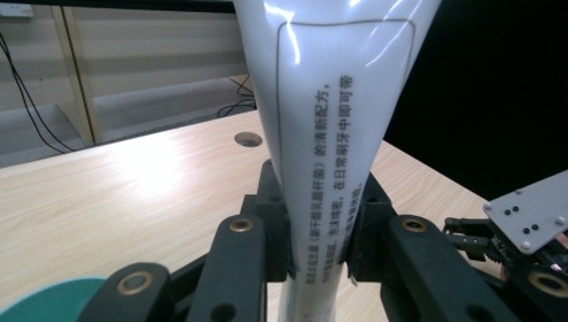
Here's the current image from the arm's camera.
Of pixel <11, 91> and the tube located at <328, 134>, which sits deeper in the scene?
Pixel <11, 91>.
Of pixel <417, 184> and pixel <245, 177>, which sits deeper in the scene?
Pixel <417, 184>.
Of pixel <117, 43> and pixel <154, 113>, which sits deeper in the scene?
Pixel <154, 113>.
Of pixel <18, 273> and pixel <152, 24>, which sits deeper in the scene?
Pixel <152, 24>.
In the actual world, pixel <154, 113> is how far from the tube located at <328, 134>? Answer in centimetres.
Approx. 180.6 cm.
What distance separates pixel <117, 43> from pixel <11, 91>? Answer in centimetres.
Approx. 41.8 cm.
